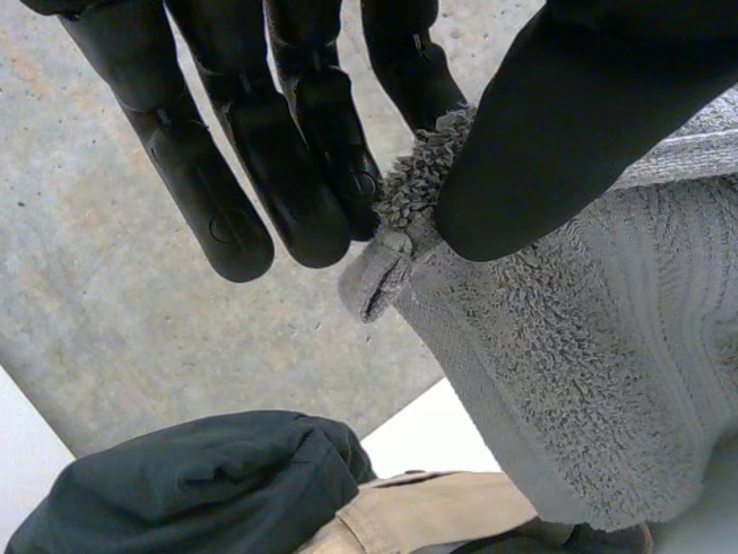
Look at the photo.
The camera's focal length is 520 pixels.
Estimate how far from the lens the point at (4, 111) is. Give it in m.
0.594
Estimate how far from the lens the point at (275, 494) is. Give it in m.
0.254
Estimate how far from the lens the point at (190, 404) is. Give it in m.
0.632
